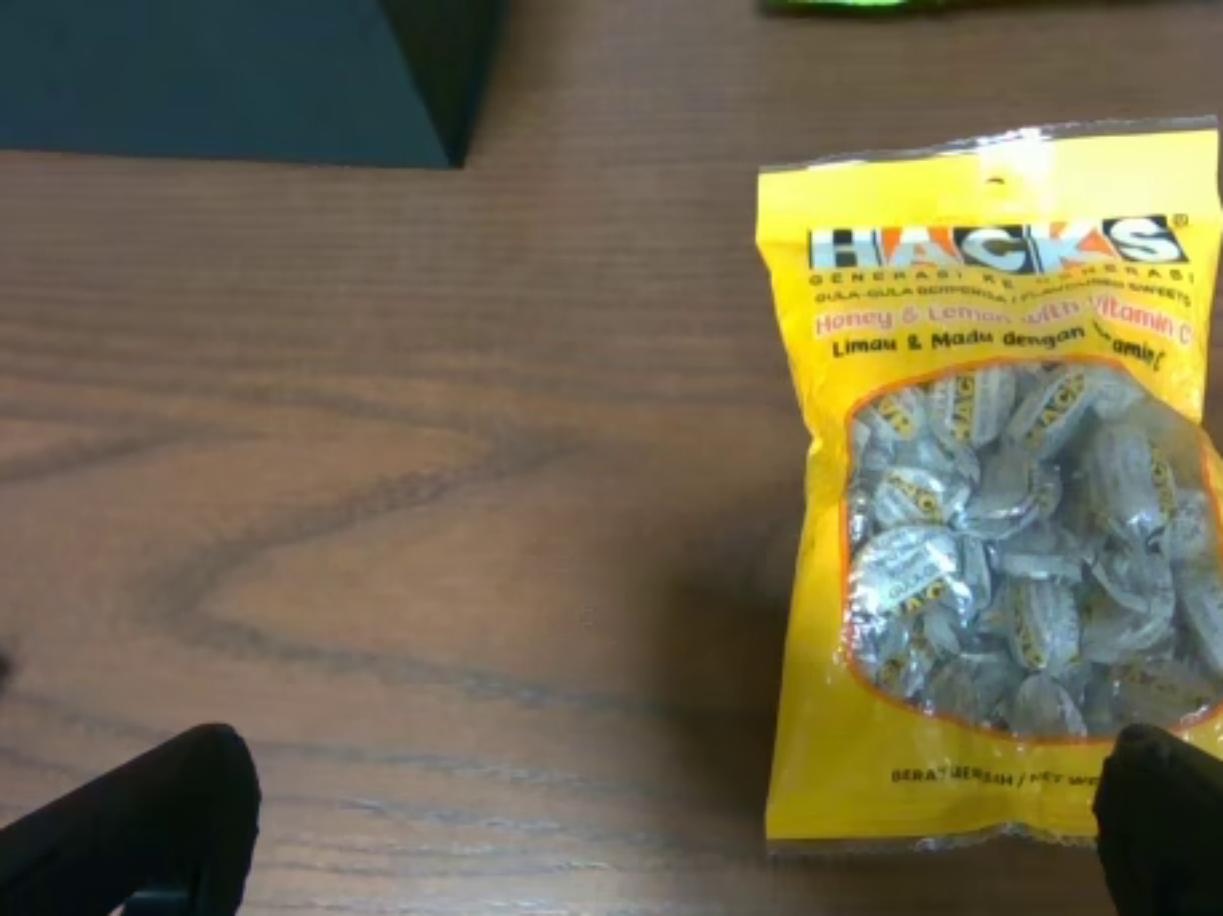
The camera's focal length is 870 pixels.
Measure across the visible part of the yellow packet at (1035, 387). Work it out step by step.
True size ≈ 16.8 cm
Opposite edges: (1020, 131), (1062, 840)
Apparent size = √((1062 - 1020)² + (840 - 131)²) = 710 px
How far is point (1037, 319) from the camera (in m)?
0.19
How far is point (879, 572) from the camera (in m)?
0.18
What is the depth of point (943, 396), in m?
0.18
